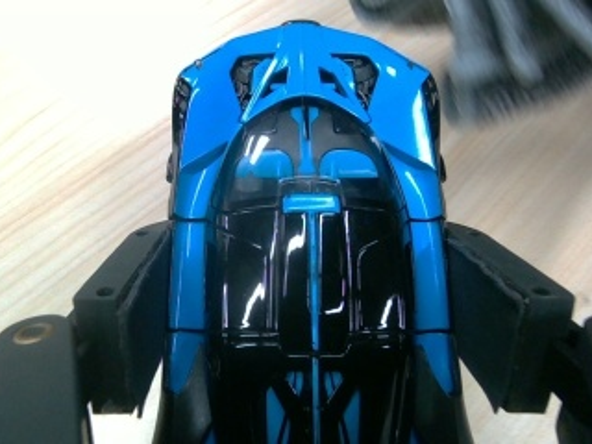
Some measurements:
**Question:** In this image, which is closer: the surface at [404, 110] or the surface at [504, 156]?
**Answer:** surface at [404, 110]

**Question:** Estimate how far from the lens the surface at [49, 234] is. I need it in inches. No need to be exact.
**Answer:** 6

**Question:** Guess how far the surface at [84, 228] is from the lens. I need it in inches. No need to be exact.
**Answer:** 6

**Question:** I want to know how far the surface at [41, 132] is from the camera. I need it in inches. No need to be exact.
**Answer:** 7

**Question:** is the surface at [150, 165] nearer to camera compared to the surface at [393, 74]
True or false?
**Answer:** false

**Question:** How long would a straight line from the surface at [84, 228] to the surface at [504, 156] be in inches? No need to be exact.
**Answer:** 7

**Question:** Determine the distance from the surface at [404, 110] to the surface at [150, 165]. I need it in inches. No need to be exact.
**Answer:** 5

**Question:** For the log: distance between the surface at [393, 74] and the surface at [49, 234] in inches? No need to be exact.
**Answer:** 6

